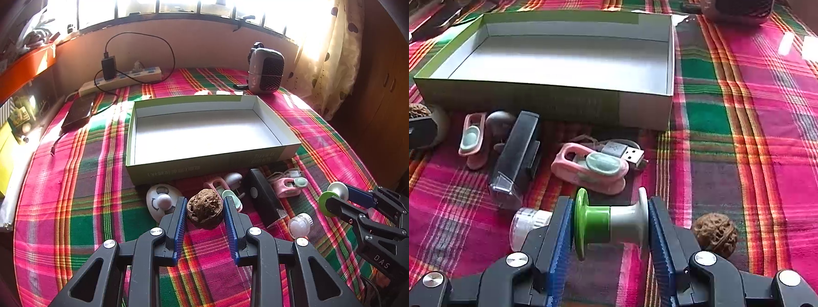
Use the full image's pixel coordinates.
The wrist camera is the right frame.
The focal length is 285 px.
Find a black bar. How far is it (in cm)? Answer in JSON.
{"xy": [517, 154], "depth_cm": 17.3}
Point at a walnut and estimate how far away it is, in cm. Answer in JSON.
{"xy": [413, 110], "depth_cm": 16.0}
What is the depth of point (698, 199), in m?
0.17
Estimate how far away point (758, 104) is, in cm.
23.7
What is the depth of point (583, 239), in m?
0.10
